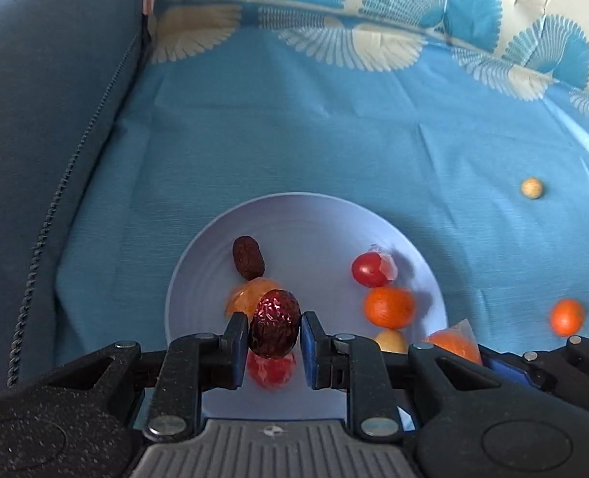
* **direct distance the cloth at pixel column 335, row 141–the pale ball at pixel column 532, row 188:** 24.5 cm.
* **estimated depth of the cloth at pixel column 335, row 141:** 36.7 cm.
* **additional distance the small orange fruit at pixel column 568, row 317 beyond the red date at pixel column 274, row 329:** 12.6 cm.
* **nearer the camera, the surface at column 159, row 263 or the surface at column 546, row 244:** The surface at column 159, row 263.
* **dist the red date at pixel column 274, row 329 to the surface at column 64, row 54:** 29.3 cm.
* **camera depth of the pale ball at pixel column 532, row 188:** 36.0 cm.
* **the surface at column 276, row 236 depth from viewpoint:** 28.0 cm.
